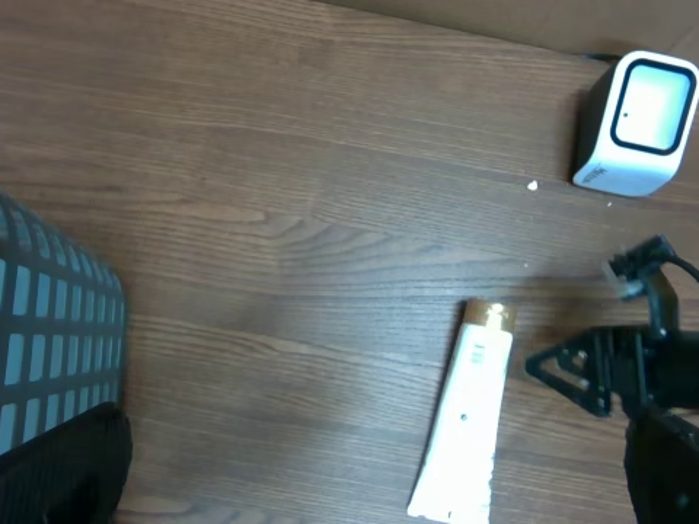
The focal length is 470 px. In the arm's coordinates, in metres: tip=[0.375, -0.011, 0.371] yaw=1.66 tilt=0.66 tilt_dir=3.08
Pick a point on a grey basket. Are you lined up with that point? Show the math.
Grey basket: at (13, 299)
Going straight down, the gripper lands at: (324, 370)
Gap right in the picture ≈ -0.165 m
Gap up in the picture ≈ 0.041 m
Picture right, in the arm's axes = (cos(yaw), sin(yaw)) = (cos(1.66), sin(1.66)) = (-0.089, 0.996)
Picture up, in the arm's axes = (-sin(yaw), cos(yaw)) = (-0.996, -0.089)
Move = gap right × picture right + gap up × picture up = -0.165 × (-0.089, 0.996) + 0.041 × (-0.996, -0.089) = (-0.026, -0.168) m
Goal = tip + move = (0.375, -0.011) + (-0.026, -0.168) = (0.349, -0.179) m
Distance to move = √((-0.026)² + (-0.168)²) = 0.170 m
Lined up (within 0.02 m)? 0.170 ≥ 0.02, so no
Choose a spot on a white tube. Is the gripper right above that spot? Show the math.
White tube: at (450, 499)
Going straight down, the gripper lands at: (324, 370)
Gap right in the picture ≈ 0.123 m
Gap up in the picture ≈ -0.120 m
Picture right, in the arm's axes = (cos(yaw), sin(yaw)) = (cos(1.66), sin(1.66)) = (-0.089, 0.996)
Picture up, in the arm's axes = (-sin(yaw), cos(yaw)) = (-0.996, -0.089)
Move = gap right × picture right + gap up × picture up = 0.123 × (-0.089, 0.996) + (-0.120) × (-0.996, -0.089) = (0.109, 0.133) m
Goal = tip + move = (0.375, -0.011) + (0.109, 0.133) = (0.484, 0.122) m
Distance to move = √(0.109² + 0.133²) = 0.172 m
Lined up (within 0.02 m)? 0.172 ≥ 0.02, so no
